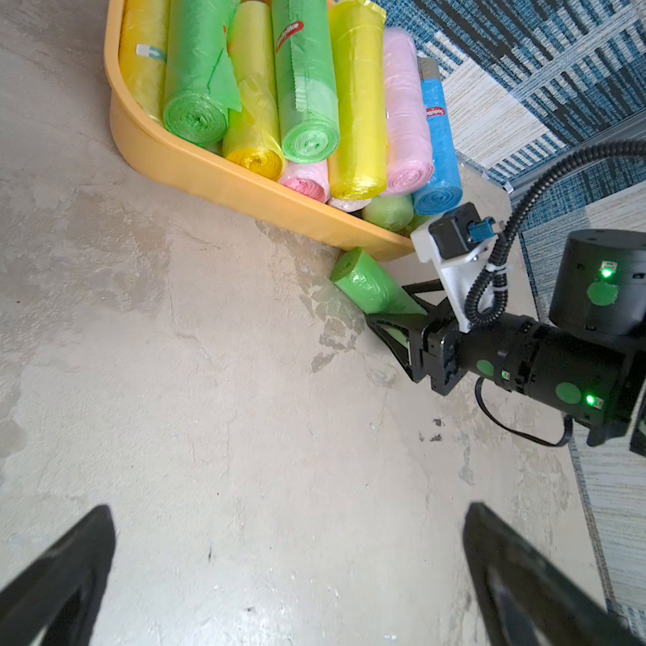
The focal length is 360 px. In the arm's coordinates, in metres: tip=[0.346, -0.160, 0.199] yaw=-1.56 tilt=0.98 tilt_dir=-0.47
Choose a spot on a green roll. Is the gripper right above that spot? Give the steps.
Green roll: at (202, 92)
Where the gripper would land: (134, 482)
Error right in the image: about -0.010 m (measured parallel to the ground, though from here the point appears right of the landing spot)
Error up in the image: about 0.221 m
Image right, in the arm's axes = (cos(yaw), sin(yaw)) = (cos(-1.56), sin(-1.56)) = (0.011, -1.000)
Image up, in the arm's axes = (-sin(yaw), cos(yaw)) = (1.000, 0.011)
Move = error right * image right + error up * image up = -0.010 * (0.011, -1.000) + 0.221 * (1.000, 0.011) = (0.221, 0.012) m
Goal = tip + move = (0.346, -0.160) + (0.221, 0.012) = (0.567, -0.148) m
Length of the move = sqrt(0.221^2 + 0.012^2) = 0.221 m
Lined up (within 0.02 m)? 0.221 >= 0.02, so no
